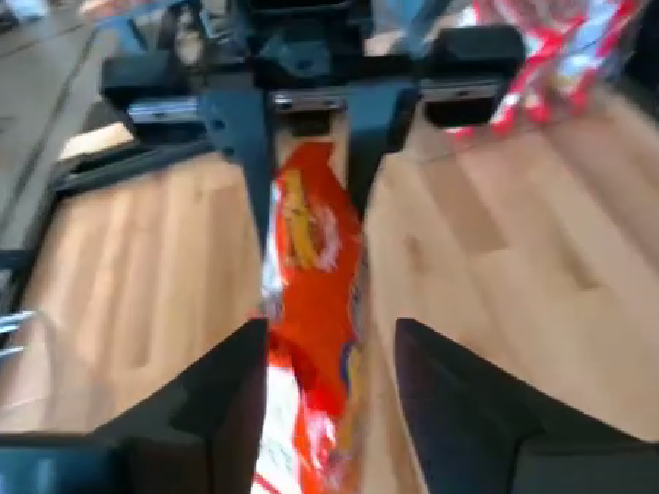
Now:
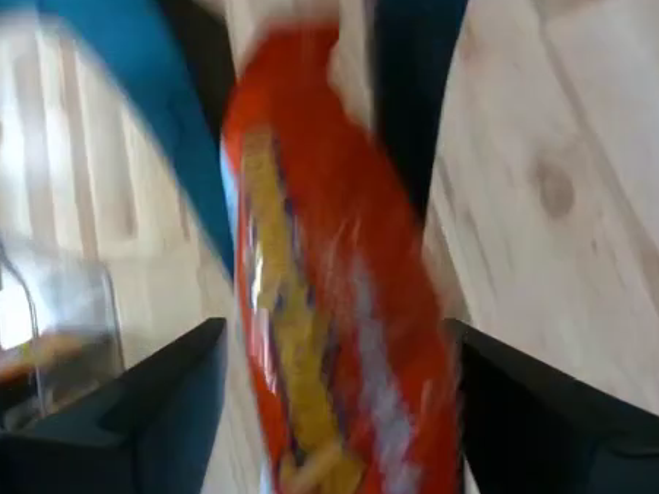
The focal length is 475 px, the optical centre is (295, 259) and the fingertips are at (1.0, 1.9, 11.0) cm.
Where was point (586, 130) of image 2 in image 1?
[497, 324]
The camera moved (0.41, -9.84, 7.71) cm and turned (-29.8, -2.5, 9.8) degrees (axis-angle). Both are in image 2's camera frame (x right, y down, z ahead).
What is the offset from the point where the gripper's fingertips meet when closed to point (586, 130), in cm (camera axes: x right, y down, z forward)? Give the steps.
Same point in image 1: (497, 324)
Lens distortion: small
With the camera's turn undone = (497, 324) rotated by (29.8, 2.5, -9.8) degrees = (528, 23)
Shift in y = 23 - 130 = -107 px
Pixels from centre = 23 - 259 = -236 px
Depth = (focal length * move down - pixels from centre * move ahead) / shift = (475 * (-9.84) - (-236) * 7.71) / (-107) = (-4674 - (-1819.56)) / (-107) = -2854.44 / (-107) = 26.7 cm
Right of the camera: about 16.6 cm
Down from the camera: about -7.3 cm
Offset = (right, down, depth) - fingertips = (16.6, -7.3, 26.7) - (1.0, 1.9, 11.0) = (15.6, -9.2, 15.7) cm
Between the fingers? no
